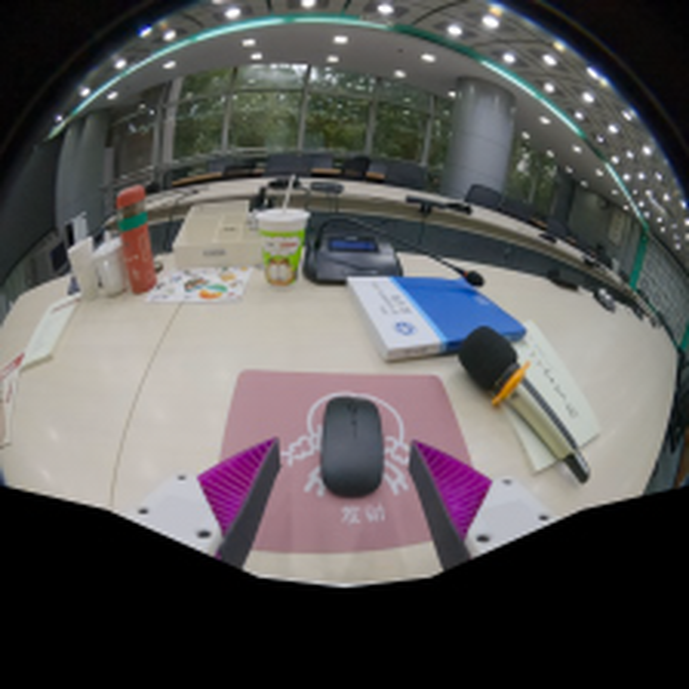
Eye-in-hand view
By my estimate, the point at (558, 376) is 358 mm from the camera.
By my estimate, the point at (133, 435) is 217 mm from the camera.
By my estimate, the point at (333, 299) is 469 mm from the camera.
By my estimate, the point at (136, 244) is 369 mm from the camera.
By my estimate, the point at (386, 422) is 284 mm from the camera.
By my estimate, the point at (352, 262) is 522 mm from the camera.
As the crow flies, the point at (352, 262) to the point at (136, 244) is 442 mm.
The image puts the point at (275, 429) at a depth of 262 mm.
